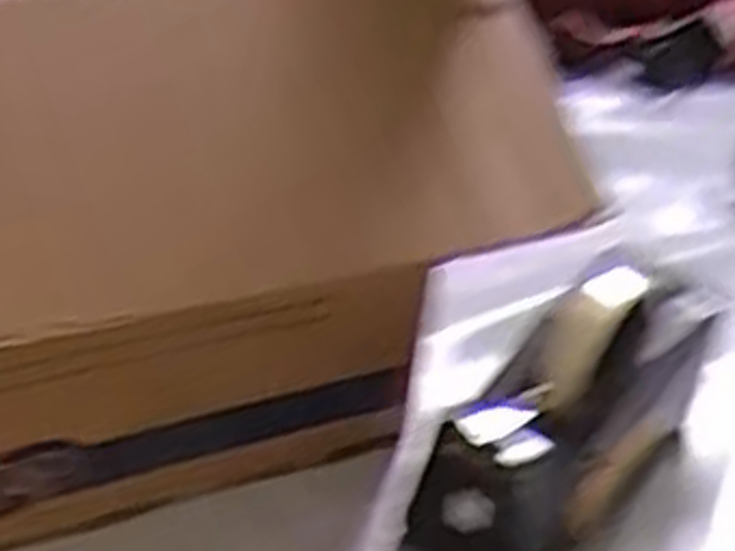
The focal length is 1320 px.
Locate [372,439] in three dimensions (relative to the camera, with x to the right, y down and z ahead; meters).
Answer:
(0.003, 0.088, 0.707)

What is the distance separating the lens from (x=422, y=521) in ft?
2.133

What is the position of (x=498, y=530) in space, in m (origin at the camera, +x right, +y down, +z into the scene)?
(0.062, 0.122, 0.627)

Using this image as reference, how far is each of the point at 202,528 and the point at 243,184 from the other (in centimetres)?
17.7

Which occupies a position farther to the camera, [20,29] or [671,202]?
[671,202]

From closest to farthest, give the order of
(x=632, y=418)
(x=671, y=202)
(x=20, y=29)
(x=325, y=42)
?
(x=20, y=29) < (x=325, y=42) < (x=632, y=418) < (x=671, y=202)

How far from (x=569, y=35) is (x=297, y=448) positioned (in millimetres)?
502

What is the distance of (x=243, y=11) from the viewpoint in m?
0.551

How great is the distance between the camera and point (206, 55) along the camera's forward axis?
565 millimetres

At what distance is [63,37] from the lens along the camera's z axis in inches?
20.18

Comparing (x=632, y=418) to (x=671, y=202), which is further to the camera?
(x=671, y=202)

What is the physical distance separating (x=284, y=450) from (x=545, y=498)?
0.140 meters

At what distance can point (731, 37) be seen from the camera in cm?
108.0

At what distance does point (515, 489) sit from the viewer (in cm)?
61.6

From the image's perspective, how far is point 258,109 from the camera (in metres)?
0.619

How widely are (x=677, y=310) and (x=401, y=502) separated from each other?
0.175 m

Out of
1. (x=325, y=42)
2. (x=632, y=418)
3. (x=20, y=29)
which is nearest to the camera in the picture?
(x=20, y=29)

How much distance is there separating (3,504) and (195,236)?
0.551 ft

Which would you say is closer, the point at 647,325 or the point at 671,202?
the point at 647,325

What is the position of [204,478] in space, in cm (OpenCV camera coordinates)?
(-8.3, 10.3, 67.0)

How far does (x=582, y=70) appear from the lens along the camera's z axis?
42.14 inches

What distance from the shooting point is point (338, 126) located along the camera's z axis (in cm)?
65.3

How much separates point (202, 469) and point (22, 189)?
0.543 ft
